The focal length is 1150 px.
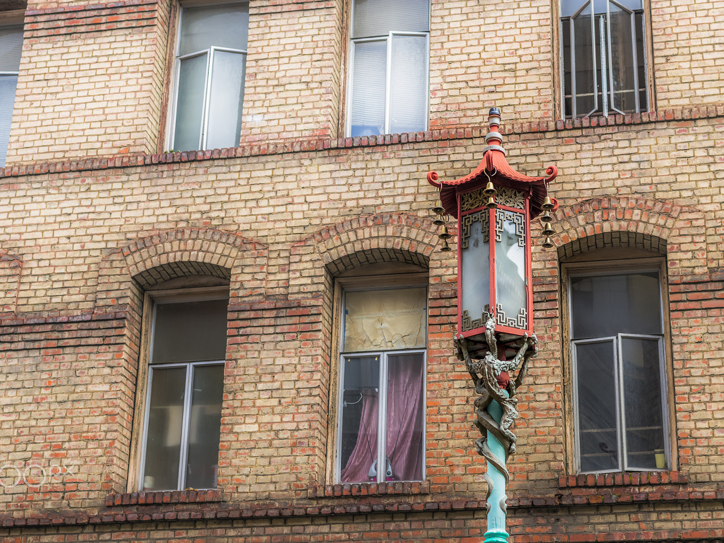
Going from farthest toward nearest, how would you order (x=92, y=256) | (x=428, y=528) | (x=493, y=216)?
(x=92, y=256), (x=428, y=528), (x=493, y=216)

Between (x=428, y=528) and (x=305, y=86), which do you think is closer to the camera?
(x=428, y=528)

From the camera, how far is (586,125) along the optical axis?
448 inches

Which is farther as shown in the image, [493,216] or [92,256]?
[92,256]

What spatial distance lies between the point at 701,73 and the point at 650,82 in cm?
52

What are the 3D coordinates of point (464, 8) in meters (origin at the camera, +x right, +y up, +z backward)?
(1.08, 2.77, -12.19)

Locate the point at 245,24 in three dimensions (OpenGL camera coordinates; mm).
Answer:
(-1318, 2801, -13094)

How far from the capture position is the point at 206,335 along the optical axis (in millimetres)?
11796

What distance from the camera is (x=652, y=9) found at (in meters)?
11.8

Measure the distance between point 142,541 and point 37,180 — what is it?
13.6 ft

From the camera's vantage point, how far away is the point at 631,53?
12.0 meters

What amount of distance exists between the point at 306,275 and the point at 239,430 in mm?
1647

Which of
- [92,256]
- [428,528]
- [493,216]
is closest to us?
[493,216]

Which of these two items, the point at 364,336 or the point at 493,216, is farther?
the point at 364,336

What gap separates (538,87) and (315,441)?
4.21m

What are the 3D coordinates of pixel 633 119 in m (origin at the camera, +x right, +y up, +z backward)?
(2.66, 1.49, -11.31)

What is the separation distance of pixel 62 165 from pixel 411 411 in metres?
4.60

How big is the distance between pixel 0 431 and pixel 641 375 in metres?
6.17

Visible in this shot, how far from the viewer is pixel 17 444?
11.1 metres

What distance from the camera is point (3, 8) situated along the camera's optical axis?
1363 centimetres

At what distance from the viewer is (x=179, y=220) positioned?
466 inches

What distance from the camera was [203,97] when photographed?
12.8 m

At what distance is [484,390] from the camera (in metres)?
7.90
